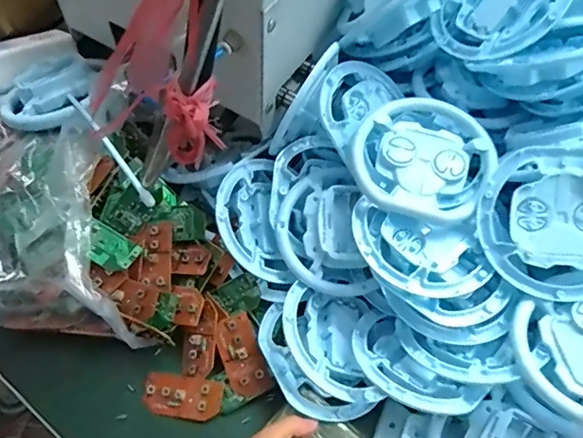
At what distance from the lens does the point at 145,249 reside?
39.5 centimetres

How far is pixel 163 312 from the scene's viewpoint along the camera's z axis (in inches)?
14.86

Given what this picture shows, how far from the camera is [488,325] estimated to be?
0.34 m

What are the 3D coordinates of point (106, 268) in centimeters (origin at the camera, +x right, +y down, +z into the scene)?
(-14.1, 3.8, 38.1)

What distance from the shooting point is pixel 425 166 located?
0.35 meters

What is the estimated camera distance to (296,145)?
41.5 centimetres

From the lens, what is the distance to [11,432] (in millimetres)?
1023

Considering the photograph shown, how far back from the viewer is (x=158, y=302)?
1.243ft

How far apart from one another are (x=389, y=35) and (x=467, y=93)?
0.08 meters

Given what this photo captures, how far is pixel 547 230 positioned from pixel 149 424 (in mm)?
319

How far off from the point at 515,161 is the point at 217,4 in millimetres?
235

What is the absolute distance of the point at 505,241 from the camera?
335mm

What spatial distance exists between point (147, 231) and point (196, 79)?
0.21 metres

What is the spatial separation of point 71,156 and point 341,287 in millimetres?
223

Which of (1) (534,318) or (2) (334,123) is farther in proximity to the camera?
(2) (334,123)

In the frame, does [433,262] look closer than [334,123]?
Yes

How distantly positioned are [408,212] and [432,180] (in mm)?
28

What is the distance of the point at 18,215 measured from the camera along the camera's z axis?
1.237 feet

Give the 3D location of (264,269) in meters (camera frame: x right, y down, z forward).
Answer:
(-0.021, 0.039, 0.390)

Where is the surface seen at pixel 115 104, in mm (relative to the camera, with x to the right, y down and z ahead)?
(-141, -91, 397)
